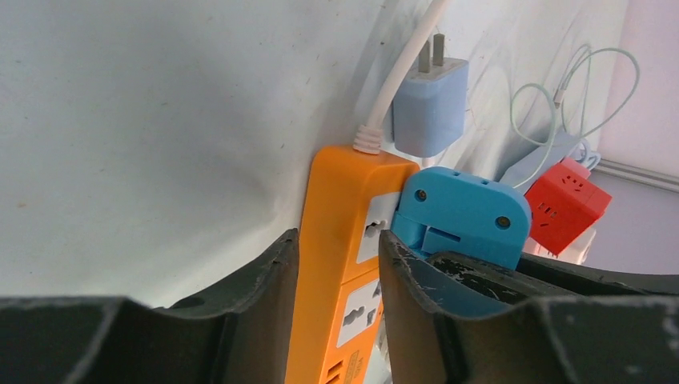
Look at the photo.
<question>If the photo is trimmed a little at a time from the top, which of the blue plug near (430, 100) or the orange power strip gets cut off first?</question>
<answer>The blue plug</answer>
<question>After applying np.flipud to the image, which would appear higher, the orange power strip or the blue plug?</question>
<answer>The orange power strip</answer>
